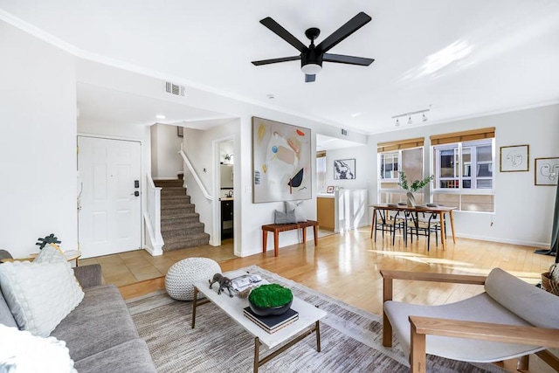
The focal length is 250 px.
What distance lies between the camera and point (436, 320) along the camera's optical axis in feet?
3.90

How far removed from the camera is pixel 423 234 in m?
4.97

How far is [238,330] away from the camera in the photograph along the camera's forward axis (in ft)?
6.51

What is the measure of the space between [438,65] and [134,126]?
185 inches

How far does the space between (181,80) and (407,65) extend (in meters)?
2.81

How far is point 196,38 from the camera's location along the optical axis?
7.75ft

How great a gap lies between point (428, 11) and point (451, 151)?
4353 millimetres

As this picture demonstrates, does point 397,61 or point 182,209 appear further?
point 182,209

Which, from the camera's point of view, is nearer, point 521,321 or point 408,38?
point 521,321

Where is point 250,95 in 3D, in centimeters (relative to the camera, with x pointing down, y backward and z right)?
(-143, -390, -46)

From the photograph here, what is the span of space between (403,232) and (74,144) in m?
5.77

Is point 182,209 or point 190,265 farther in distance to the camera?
point 182,209

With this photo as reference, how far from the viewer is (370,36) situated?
2.33 metres

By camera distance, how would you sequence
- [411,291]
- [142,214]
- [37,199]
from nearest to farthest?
[37,199], [411,291], [142,214]

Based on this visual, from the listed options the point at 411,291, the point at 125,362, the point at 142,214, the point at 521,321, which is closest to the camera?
the point at 125,362

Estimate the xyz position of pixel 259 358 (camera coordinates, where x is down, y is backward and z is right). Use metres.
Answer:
(1.15, -1.65, -0.13)

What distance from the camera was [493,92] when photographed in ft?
12.6

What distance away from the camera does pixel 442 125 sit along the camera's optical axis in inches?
217

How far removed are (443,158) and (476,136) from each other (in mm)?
731

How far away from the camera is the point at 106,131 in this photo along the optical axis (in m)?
4.12

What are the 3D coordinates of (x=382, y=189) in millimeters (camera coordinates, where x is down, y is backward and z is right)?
(93, -6562, 2721)

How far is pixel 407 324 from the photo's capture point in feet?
4.70

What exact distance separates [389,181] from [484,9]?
4.81 meters
